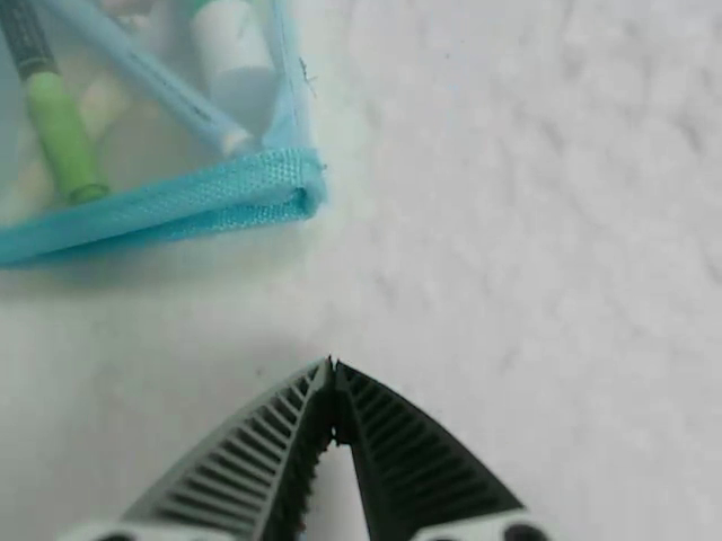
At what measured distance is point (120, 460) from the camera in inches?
6.50

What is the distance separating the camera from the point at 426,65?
18.0 centimetres

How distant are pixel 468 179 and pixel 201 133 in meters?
0.096

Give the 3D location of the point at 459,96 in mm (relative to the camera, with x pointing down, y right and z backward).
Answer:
(-61, 33, -176)

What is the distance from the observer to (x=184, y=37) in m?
0.194

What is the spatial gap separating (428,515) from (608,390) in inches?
3.42

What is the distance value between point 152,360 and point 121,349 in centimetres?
1.2

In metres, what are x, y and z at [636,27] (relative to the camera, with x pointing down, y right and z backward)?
(-0.083, 0.093, -0.172)

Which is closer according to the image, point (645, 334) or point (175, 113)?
point (645, 334)

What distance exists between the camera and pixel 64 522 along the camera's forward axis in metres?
0.163

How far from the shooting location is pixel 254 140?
18.2 centimetres

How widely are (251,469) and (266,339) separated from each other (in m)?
0.073

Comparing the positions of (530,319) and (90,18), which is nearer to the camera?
(530,319)

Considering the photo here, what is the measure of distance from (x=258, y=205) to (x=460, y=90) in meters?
0.080

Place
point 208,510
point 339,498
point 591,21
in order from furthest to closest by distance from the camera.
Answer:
point 591,21 > point 339,498 > point 208,510

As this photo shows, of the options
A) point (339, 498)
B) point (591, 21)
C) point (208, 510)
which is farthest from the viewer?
point (591, 21)

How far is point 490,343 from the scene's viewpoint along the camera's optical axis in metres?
0.157

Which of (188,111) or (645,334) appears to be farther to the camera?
(188,111)

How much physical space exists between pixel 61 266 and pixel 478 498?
0.162 metres

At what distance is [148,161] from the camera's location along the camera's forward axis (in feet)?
0.615

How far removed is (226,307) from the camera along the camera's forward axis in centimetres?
17.1

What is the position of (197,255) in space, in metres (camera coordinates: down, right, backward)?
(-0.006, -0.057, -0.176)

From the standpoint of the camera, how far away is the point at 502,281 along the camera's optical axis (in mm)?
161
